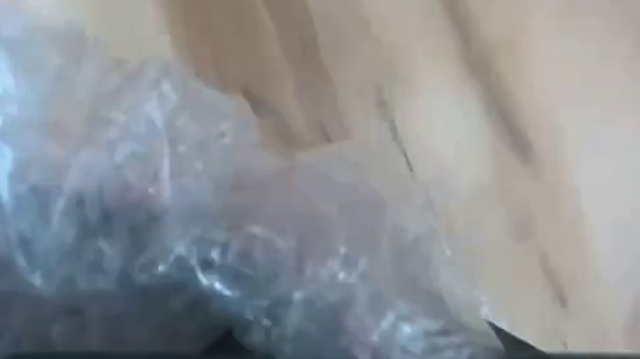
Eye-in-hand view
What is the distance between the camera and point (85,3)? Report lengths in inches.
approx. 6.5 inches
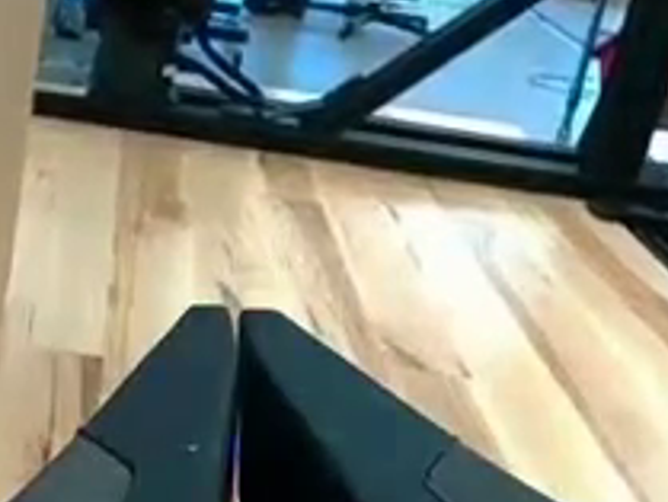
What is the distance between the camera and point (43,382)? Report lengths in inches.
approx. 15.4 inches
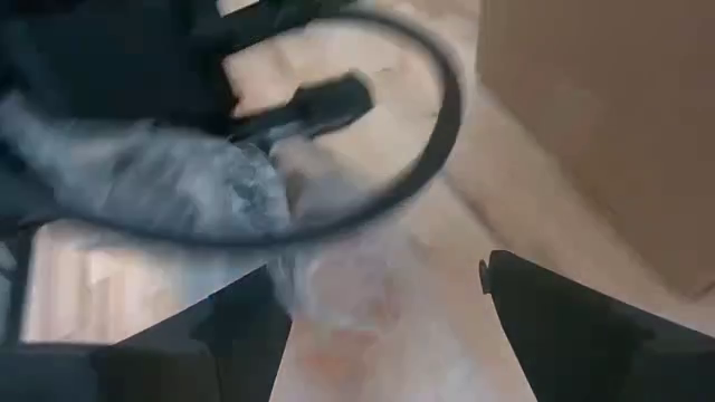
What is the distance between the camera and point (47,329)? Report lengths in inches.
approx. 11.6 inches
